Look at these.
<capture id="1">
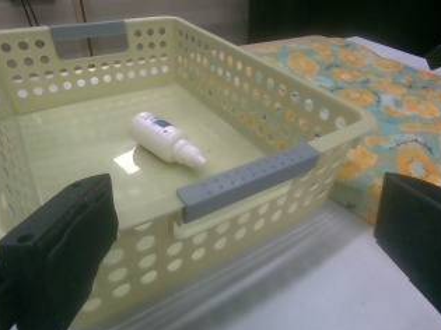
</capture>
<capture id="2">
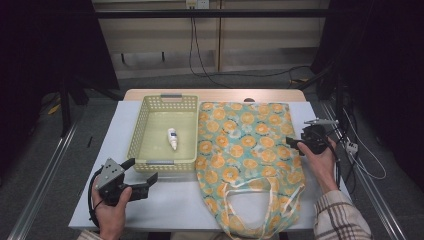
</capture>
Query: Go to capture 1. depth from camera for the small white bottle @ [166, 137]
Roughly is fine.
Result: 258 mm
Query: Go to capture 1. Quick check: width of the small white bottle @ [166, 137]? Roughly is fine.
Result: 31 mm
